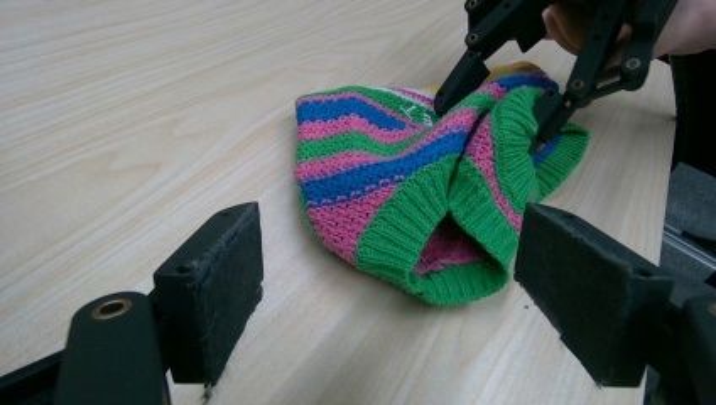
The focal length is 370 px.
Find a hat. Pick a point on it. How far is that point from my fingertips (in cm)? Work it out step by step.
Where the fingertips would meet: pixel (389, 227), depth: about 11.4 cm
Hat: pixel (380, 169), depth: about 16.3 cm
Forward = object depth - fingertip depth = 16.3 - 11.4 = 4.9 cm
Right of the fingertips: about 0.0 cm
Down from the fingertips: about -2.2 cm
Straight-line distance = sqrt(forward^2 + right^2 + down^2) = sqrt(4.9^2 + 0.0^2 + (-2.2)^2) = 5.4 cm
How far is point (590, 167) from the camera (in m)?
0.248
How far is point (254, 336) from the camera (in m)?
0.141
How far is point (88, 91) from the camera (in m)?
0.207
